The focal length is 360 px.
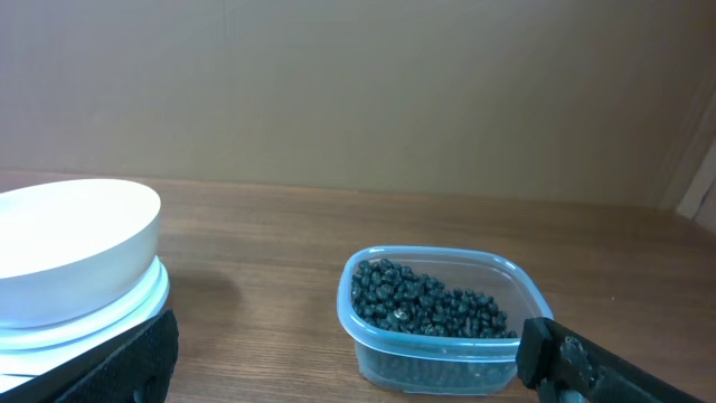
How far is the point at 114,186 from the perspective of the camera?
0.369m

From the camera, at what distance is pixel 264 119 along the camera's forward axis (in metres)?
0.596

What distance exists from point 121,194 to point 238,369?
21.4 centimetres

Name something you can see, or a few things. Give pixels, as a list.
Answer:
- clear tub [449, 364]

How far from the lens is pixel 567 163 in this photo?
2.006ft

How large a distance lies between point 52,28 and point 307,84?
394 mm

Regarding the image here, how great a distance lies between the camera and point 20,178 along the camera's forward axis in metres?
0.614

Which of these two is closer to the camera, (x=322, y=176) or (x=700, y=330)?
(x=700, y=330)

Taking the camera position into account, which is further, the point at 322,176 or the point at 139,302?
the point at 322,176

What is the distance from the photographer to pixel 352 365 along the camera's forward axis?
1.009 feet

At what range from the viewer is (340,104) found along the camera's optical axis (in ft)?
1.909

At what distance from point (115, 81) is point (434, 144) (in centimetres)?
52.7

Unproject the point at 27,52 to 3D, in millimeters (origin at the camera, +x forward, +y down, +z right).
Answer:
(562, -232, -511)

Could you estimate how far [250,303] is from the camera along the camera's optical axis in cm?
36.9

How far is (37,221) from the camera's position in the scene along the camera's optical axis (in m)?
0.349

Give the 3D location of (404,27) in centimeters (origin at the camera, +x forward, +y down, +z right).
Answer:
(52.9, -25.4, 7.3)

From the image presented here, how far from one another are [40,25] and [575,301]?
0.825m

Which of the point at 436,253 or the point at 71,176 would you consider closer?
the point at 436,253
